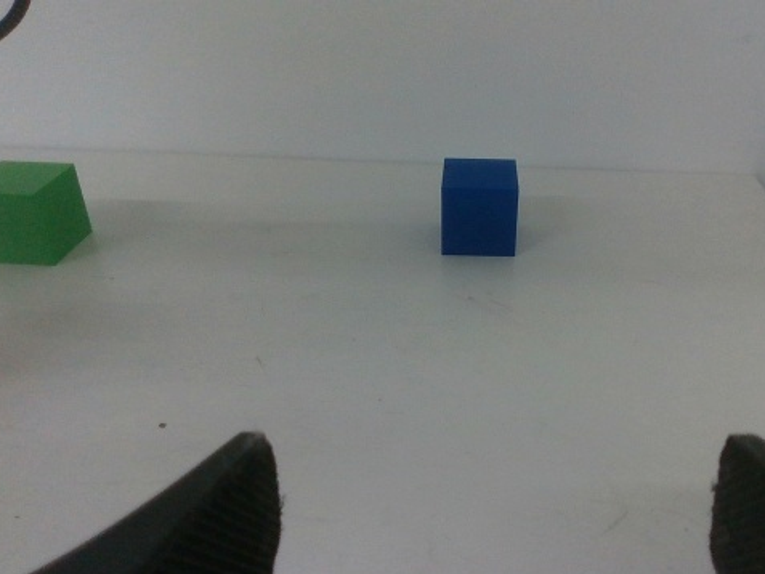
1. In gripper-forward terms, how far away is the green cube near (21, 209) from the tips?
0.341 m
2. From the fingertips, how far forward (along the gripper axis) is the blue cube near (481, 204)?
0.363 m
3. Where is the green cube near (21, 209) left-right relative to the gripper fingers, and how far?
left by 0.282 m
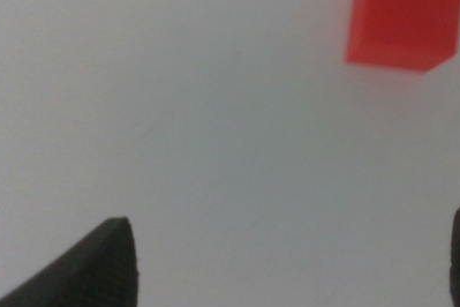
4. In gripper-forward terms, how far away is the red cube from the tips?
0.162 m
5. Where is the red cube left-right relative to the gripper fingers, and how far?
right by 0.059 m
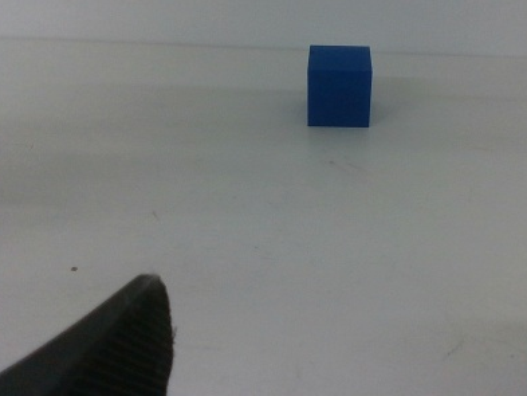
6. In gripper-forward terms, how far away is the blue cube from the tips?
0.363 m
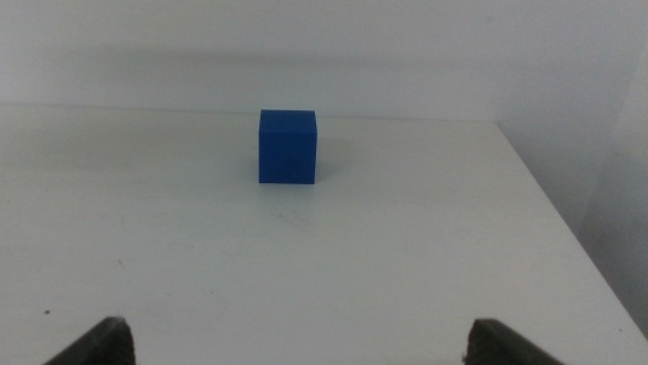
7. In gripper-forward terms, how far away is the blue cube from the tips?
0.363 m
